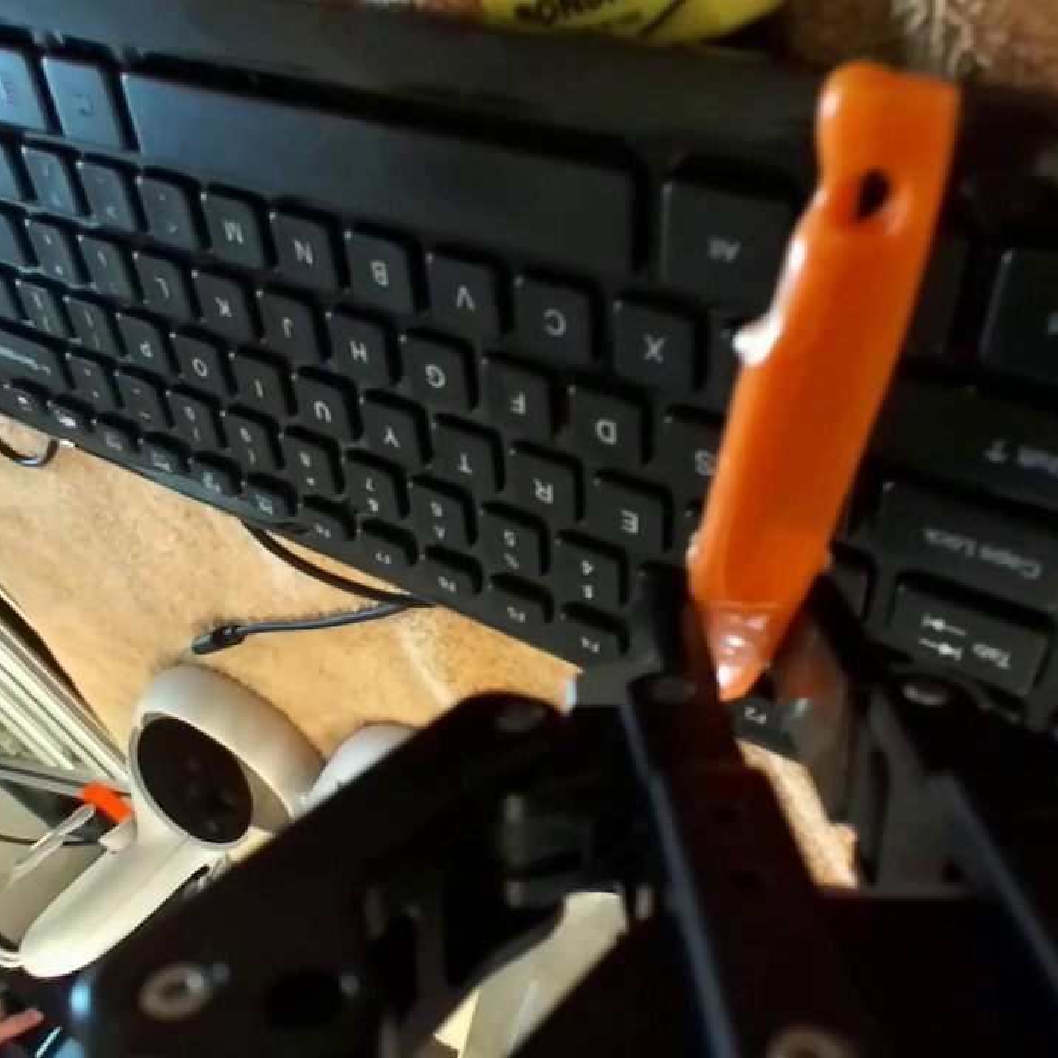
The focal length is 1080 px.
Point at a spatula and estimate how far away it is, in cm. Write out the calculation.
Pixel: (819, 368)
Endpoints: (738, 358), (880, 407)
Span in the image = √((880 − 738)² + (407 − 358)²) = 150 px
Physical span ≈ 1.8 cm
Depth = focal length × physical span / span in the image = 1080 × 1.8 / 150 = 13.0 cm
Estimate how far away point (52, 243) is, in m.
0.254
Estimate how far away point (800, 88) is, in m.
0.139
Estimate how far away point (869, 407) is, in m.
0.129
